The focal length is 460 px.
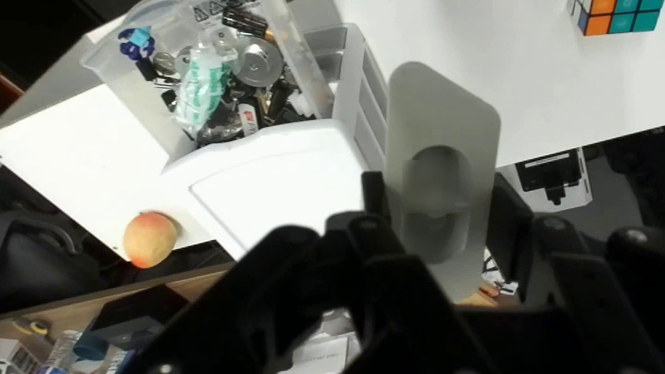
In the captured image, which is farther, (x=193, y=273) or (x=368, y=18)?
(x=193, y=273)

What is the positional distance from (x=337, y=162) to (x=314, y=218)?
0.257 ft

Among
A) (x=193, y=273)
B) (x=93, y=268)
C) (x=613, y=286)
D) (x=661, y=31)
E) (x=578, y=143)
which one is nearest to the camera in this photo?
(x=613, y=286)

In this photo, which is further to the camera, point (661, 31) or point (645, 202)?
point (645, 202)

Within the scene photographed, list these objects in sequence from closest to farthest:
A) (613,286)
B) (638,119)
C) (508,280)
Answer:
(613,286) < (508,280) < (638,119)

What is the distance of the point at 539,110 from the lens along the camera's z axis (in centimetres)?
52.1

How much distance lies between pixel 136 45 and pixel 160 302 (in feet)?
2.51

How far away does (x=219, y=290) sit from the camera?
99 mm

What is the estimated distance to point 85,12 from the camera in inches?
54.20

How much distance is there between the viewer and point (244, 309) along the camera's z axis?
0.09 m

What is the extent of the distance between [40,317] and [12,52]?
2.179 feet

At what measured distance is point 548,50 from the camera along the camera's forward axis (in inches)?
18.44

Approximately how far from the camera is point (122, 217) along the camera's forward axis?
2.453ft

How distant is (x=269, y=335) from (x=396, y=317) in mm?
30

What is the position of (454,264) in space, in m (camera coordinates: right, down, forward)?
(0.042, 0.027, 0.160)

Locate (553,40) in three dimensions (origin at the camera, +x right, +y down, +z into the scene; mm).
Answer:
(224, -149, 459)

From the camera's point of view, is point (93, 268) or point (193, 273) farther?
point (93, 268)

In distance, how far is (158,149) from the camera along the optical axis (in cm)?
63.4

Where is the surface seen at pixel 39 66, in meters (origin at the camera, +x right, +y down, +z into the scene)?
(-0.729, -0.302, 1.187)

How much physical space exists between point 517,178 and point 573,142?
538 mm

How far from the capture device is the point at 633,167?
120.9 centimetres

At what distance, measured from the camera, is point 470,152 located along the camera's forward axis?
148 millimetres

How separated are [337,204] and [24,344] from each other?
1330 millimetres
